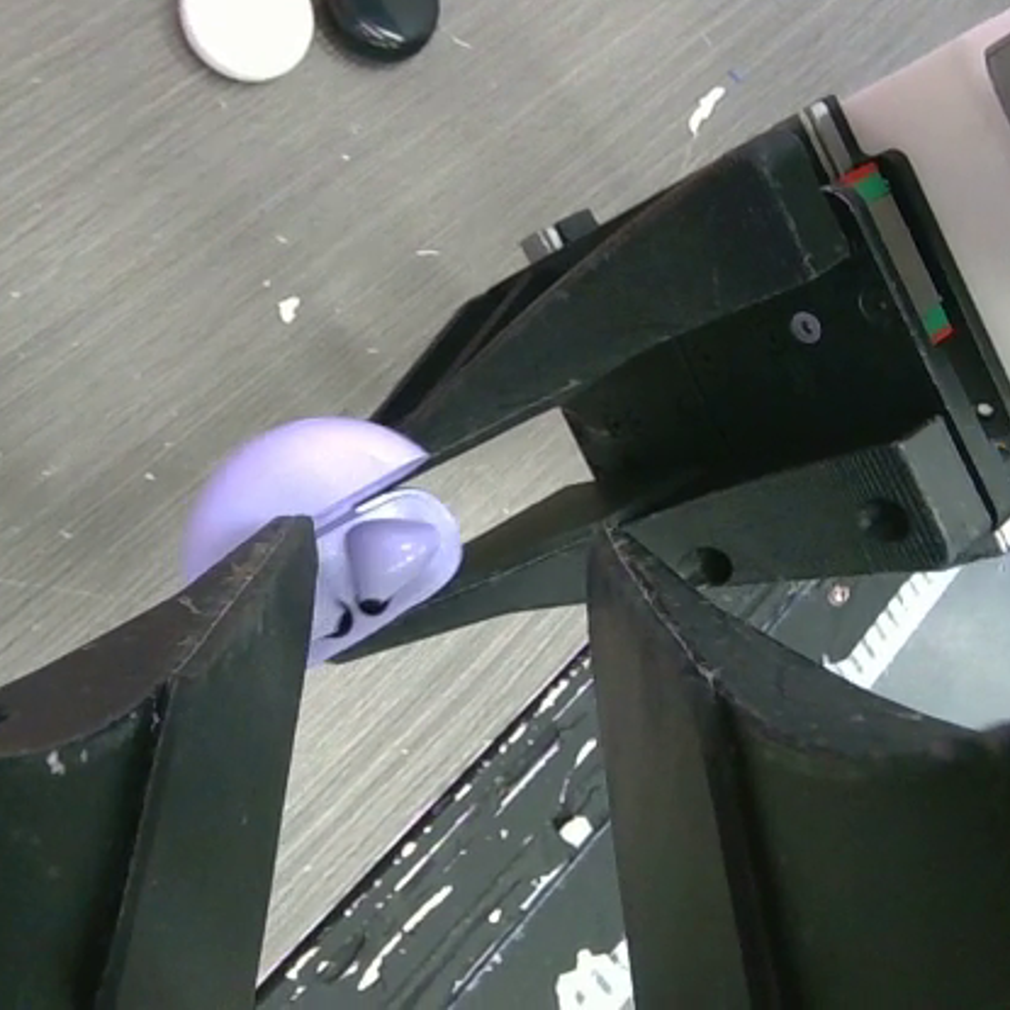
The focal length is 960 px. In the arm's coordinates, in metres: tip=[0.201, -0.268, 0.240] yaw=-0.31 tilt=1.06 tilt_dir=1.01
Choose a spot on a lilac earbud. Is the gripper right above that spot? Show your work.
Lilac earbud: at (393, 546)
Spot straight below the gripper: (389, 538)
Offset right in the picture ≈ 0.001 m
Offset up in the picture ≈ -0.002 m
Picture right, in the arm's axes = (cos(yaw), sin(yaw)) = (cos(-0.31), sin(-0.31)) = (0.952, -0.305)
Picture up, in the arm's axes = (-sin(yaw), cos(yaw)) = (0.305, 0.952)
Move = offset right × picture right + offset up × picture up = 0.001 × (0.952, -0.305) + (-0.002) × (0.305, 0.952) = (0.000, -0.002) m
Target = tip + move = (0.201, -0.268) + (0.000, -0.002) = (0.201, -0.270) m
Distance to move = √(0.000² + (-0.002)²) = 0.002 m
Lined up (within 0.02 m)? 0.002 < 0.02, so yes
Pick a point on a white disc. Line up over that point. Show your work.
White disc: at (247, 10)
Spot straight below the gripper: (389, 538)
Offset right in the picture ≈ 0.002 m
Offset up in the picture ≈ 0.196 m
Picture right, in the arm's axes = (cos(yaw), sin(yaw)) = (cos(-0.31), sin(-0.31)) = (0.952, -0.305)
Picture up, in the arm's axes = (-sin(yaw), cos(yaw)) = (0.305, 0.952)
Move = offset right × picture right + offset up × picture up = 0.002 × (0.952, -0.305) + 0.196 × (0.305, 0.952) = (0.062, 0.186) m
Target = tip + move = (0.201, -0.268) + (0.062, 0.186) = (0.263, -0.082) m
Distance to move = √(0.062² + 0.186²) = 0.196 m
Already lined up (within 0.02 m)? 0.196 ≥ 0.02, so no
